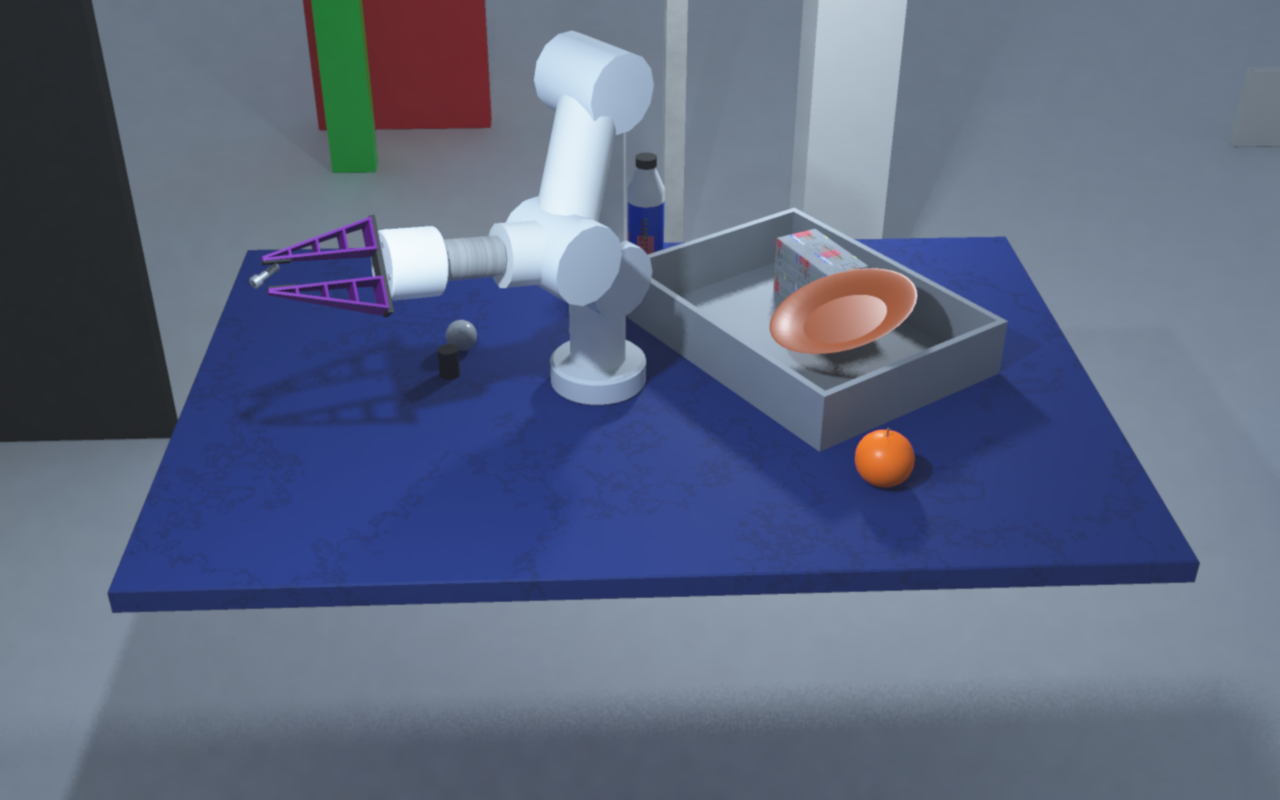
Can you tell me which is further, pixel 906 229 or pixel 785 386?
pixel 906 229

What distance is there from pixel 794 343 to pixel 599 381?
0.796 ft

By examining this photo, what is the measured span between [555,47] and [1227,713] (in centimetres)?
149.4

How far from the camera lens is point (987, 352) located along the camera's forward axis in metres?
1.751

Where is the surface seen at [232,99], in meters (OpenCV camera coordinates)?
(-1.268, -0.935, 4.426)

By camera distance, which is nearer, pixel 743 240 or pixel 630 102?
pixel 630 102

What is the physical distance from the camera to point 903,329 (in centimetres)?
187.3

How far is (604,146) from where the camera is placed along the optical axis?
152.2 cm

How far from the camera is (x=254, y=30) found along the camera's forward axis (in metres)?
4.988

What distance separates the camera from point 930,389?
1.715m

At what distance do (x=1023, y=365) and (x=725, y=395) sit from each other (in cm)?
38.9

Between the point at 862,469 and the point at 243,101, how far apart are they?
3.361 m

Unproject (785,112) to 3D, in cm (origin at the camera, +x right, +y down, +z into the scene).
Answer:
(44.5, -88.0, 435.2)

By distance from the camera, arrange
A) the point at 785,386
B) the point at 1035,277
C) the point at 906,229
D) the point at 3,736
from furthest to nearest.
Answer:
the point at 906,229, the point at 1035,277, the point at 3,736, the point at 785,386

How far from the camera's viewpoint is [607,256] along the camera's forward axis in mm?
1504

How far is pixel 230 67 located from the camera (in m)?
4.669

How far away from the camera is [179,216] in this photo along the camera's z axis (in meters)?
3.715
